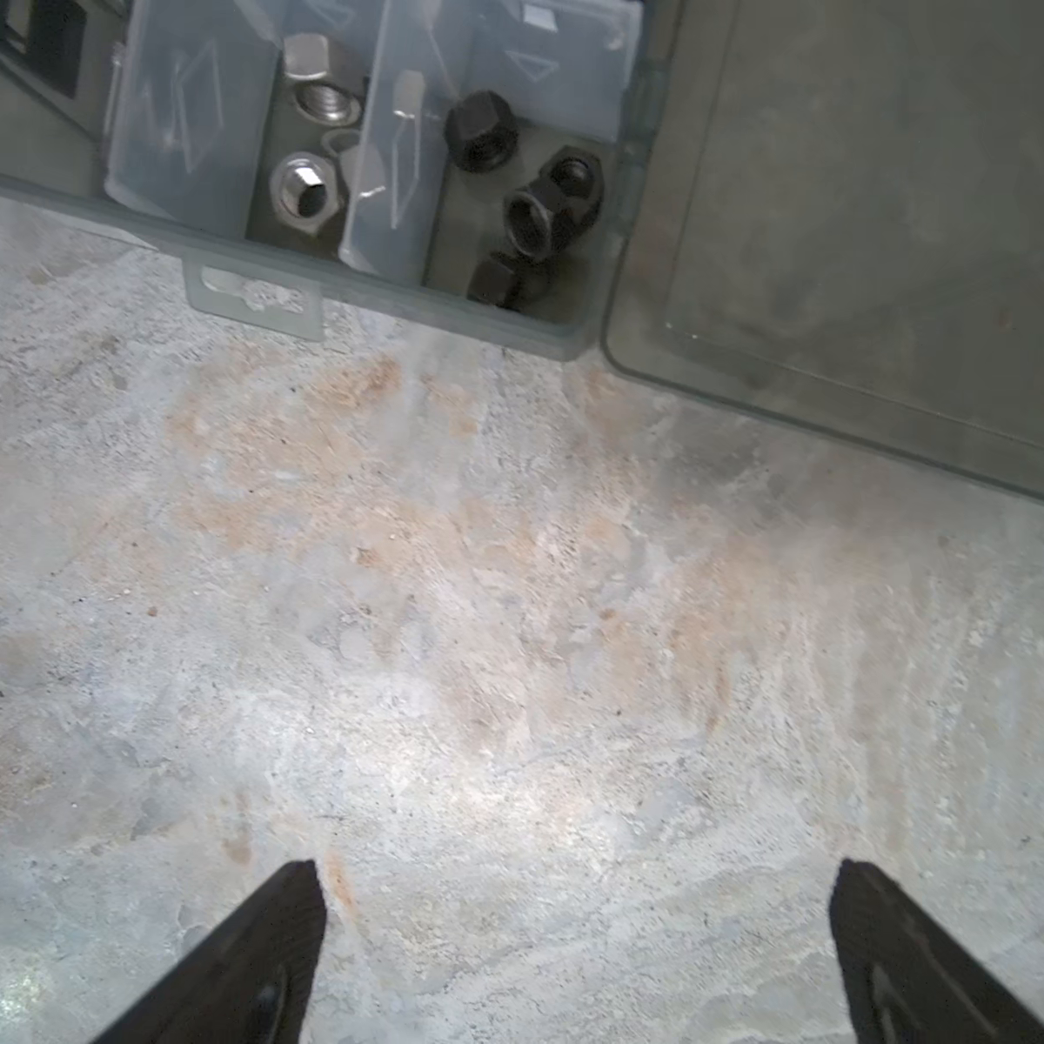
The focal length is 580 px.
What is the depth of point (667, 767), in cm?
22.5
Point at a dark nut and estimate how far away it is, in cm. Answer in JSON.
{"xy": [483, 132], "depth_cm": 18.6}
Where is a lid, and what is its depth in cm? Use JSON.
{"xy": [964, 201], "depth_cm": 20.2}
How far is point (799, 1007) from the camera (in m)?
0.231
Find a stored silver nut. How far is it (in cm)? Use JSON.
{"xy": [309, 201], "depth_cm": 21.1}
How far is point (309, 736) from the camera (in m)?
0.231
